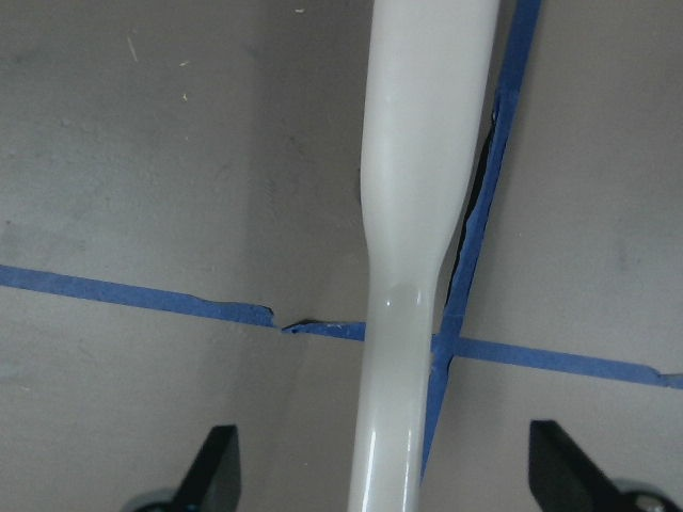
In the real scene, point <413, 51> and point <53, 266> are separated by 18.2 centimeters, point to point.
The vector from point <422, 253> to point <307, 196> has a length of 7.2 centimeters.
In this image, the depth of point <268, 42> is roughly 20.2 centimeters.
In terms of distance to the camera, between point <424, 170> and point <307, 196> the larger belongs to point <307, 196>.
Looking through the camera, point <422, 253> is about 16.6 centimeters away.
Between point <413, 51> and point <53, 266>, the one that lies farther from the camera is point <53, 266>.
